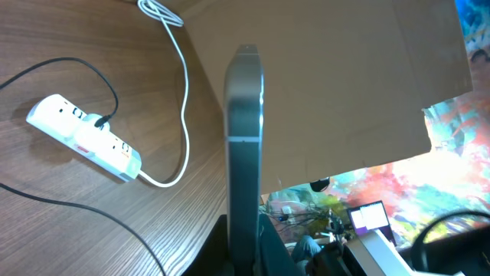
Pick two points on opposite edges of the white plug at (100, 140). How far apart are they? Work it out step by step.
Real size ≈ 20.6 cm
Opposite edges: (37, 103), (141, 165)
Size in the image = √((141 − 37)² + (165 − 103)²) = 121 px
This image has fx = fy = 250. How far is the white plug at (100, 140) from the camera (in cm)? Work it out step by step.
Distance = focal length × real size ÷ size in the image = 250 × 20.6 ÷ 121 = 42.6 cm
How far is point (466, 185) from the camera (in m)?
2.10
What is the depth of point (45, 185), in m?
0.38
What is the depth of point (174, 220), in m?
0.59
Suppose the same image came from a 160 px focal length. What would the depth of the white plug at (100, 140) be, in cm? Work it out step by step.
Distance = focal length × real size ÷ size in the image = 160 × 20.6 ÷ 121 = 27.2 cm
